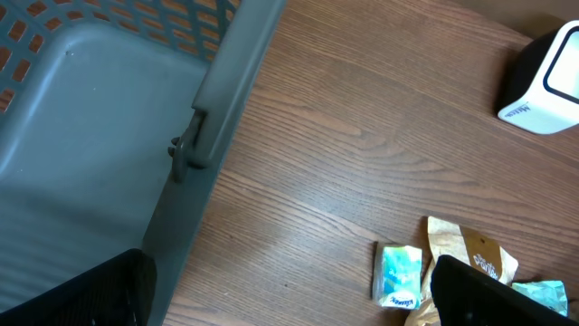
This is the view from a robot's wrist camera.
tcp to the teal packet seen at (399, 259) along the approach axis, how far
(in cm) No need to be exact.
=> 20 centimetres
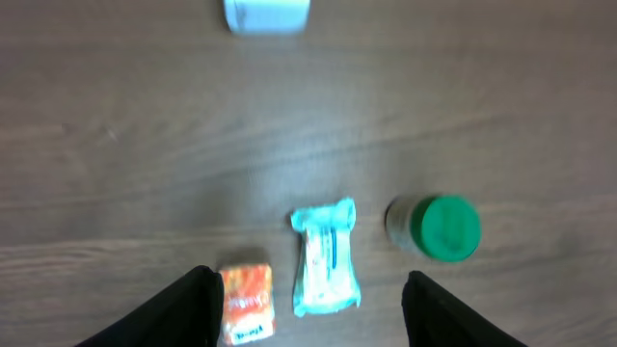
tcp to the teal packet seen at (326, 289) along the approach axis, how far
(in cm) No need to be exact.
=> 17 centimetres
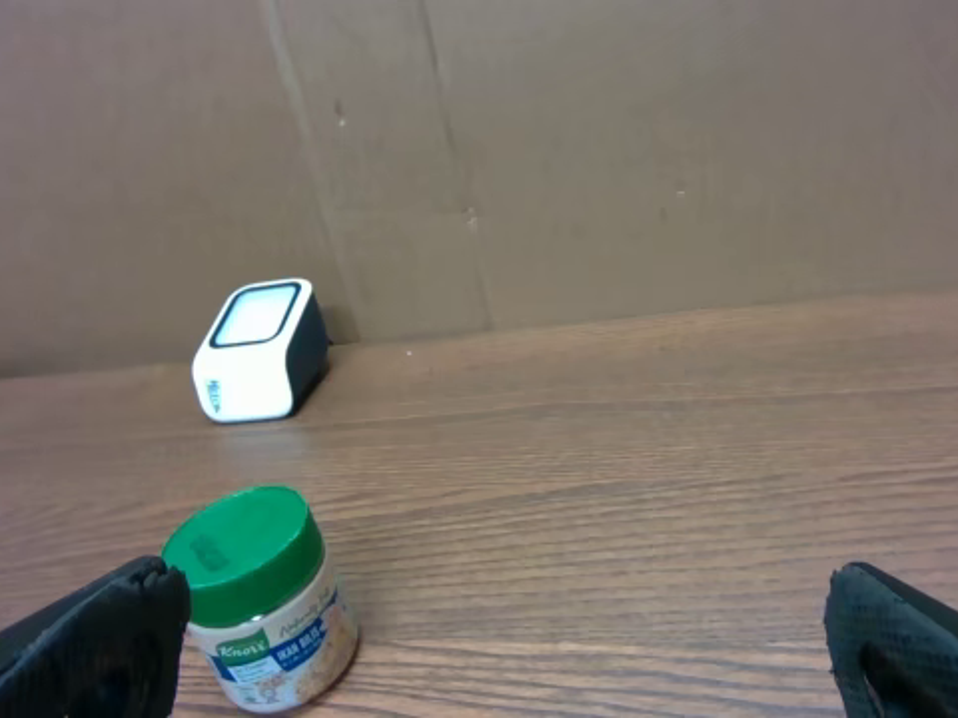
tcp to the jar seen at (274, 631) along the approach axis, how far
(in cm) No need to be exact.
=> 13 centimetres
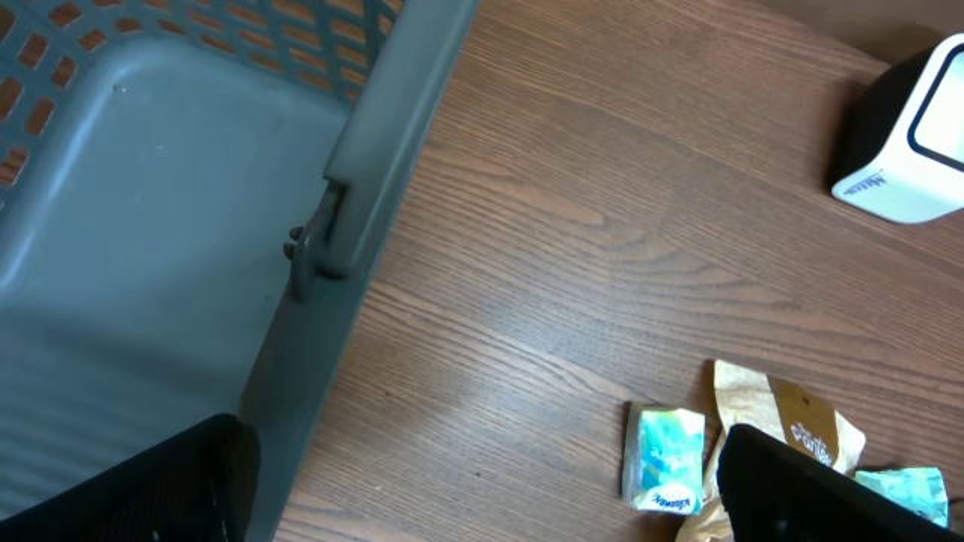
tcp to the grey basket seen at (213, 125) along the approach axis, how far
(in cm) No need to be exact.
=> 29 centimetres
